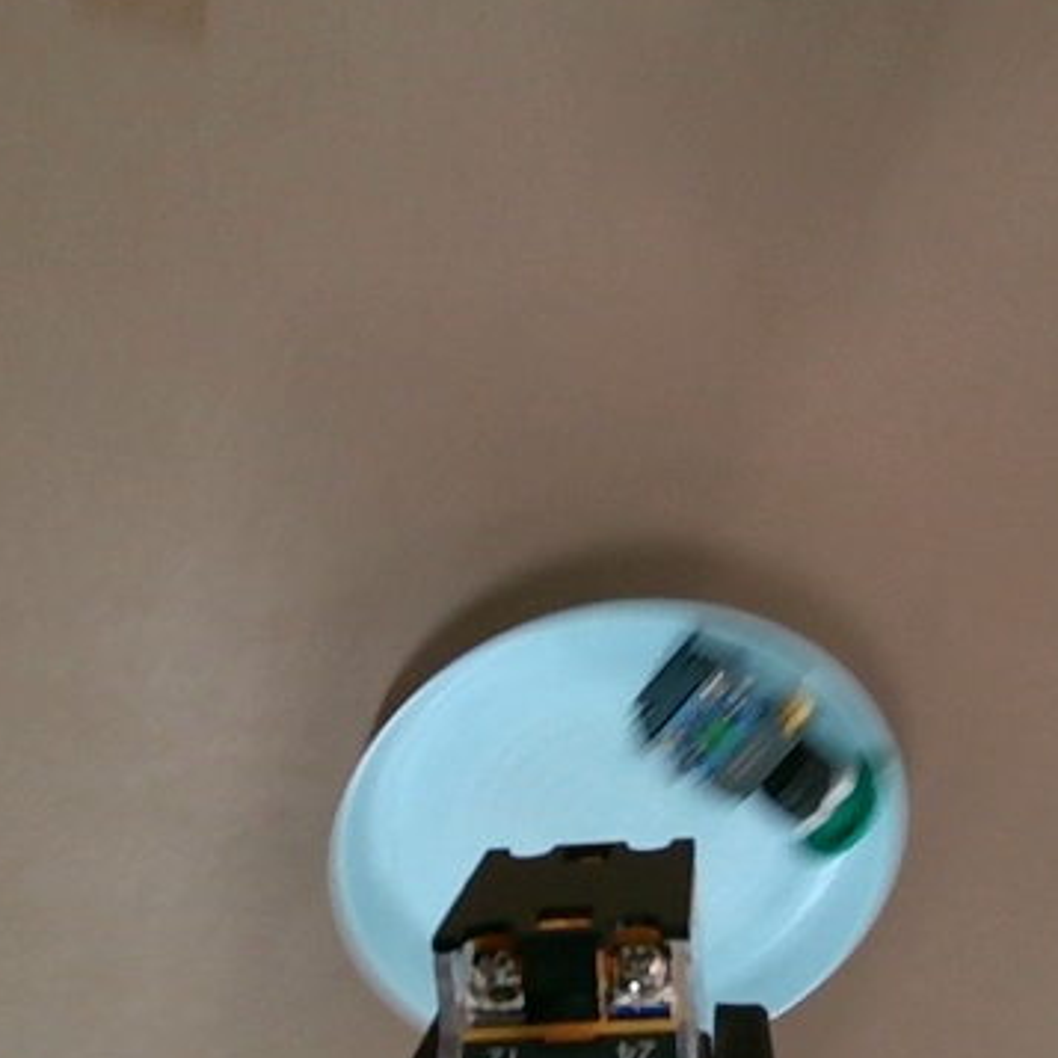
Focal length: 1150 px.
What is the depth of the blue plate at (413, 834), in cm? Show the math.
Actual span ≈ 18.4 cm
Opposite edges: (339, 809), (908, 815)
Apparent span = sqrt((908 - 339)^2 + (815 - 809)^2) = 569 px
Depth = focal length * actual span / apparent span = 1150 * 18.4 / 569 = 37.2 cm
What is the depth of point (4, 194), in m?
0.279
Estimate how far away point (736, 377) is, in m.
0.326
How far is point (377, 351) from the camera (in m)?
0.309
